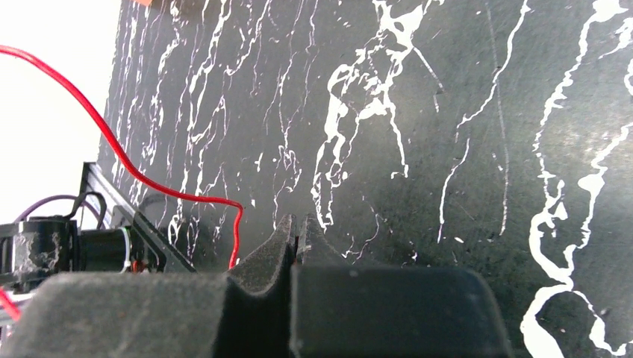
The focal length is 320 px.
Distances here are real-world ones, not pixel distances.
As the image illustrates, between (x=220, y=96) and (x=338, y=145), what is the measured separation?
16.5cm

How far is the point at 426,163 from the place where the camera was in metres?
0.173

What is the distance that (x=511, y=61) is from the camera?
0.148 metres

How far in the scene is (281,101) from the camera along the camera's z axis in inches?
10.12

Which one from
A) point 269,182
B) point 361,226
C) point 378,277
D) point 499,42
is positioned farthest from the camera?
point 269,182

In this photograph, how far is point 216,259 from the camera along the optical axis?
1.008 ft

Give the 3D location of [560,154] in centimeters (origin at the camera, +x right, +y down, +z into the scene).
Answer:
(10.2, -1.2, 13.4)

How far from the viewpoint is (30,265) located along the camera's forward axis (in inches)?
13.45

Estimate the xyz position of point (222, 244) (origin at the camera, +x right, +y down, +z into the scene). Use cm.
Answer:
(-8.9, 5.8, 30.3)

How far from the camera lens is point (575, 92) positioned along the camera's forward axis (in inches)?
5.18

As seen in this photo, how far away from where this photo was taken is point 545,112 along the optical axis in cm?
13.8

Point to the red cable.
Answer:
[128,166]

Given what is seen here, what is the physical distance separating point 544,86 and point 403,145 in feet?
0.229

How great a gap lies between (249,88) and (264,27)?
0.174 ft

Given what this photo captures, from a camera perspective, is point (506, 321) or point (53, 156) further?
point (53, 156)

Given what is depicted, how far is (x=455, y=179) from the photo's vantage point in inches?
6.38

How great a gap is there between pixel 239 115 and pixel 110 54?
49.0 centimetres

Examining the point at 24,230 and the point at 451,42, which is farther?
the point at 24,230
